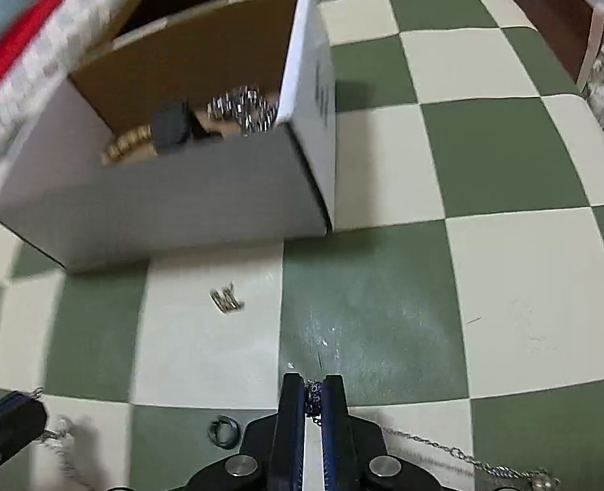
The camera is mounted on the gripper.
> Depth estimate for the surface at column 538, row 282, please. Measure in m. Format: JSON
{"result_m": 0.147}
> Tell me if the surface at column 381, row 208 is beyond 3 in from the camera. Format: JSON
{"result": true}
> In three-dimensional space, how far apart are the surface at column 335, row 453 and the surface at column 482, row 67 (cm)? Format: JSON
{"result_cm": 23.8}
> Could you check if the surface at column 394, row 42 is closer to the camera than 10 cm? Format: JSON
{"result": false}
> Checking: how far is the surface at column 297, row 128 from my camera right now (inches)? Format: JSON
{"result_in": 5.2}
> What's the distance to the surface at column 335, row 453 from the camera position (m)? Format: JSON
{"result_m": 0.073}
